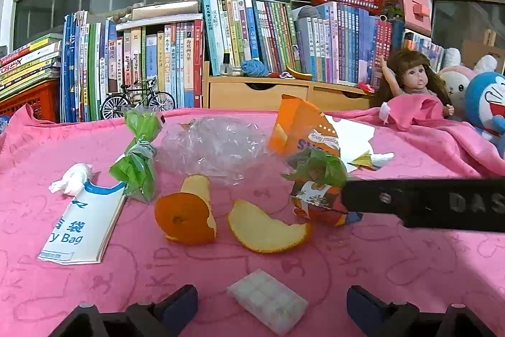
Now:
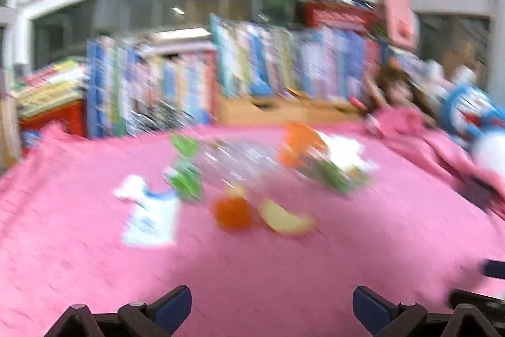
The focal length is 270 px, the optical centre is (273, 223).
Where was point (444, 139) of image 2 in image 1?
[470, 131]
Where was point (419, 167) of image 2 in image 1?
[440, 162]
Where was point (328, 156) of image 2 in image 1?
[332, 140]
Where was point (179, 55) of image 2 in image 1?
[160, 26]
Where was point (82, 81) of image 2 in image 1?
[55, 60]
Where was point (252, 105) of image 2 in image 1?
[246, 86]
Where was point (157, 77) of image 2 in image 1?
[135, 53]
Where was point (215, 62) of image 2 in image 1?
[202, 34]
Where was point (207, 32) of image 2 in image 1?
[196, 4]
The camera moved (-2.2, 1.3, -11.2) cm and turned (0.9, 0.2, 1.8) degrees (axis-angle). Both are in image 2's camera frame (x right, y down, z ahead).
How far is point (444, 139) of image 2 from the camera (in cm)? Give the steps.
Match in image 1: (470, 131)
Lens distortion: too large to triangulate
Estimated depth ≈ 50.8 cm
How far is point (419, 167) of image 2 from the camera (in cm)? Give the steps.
Match in image 1: (440, 162)
Lens distortion: too large to triangulate
Estimated depth ≈ 53.8 cm
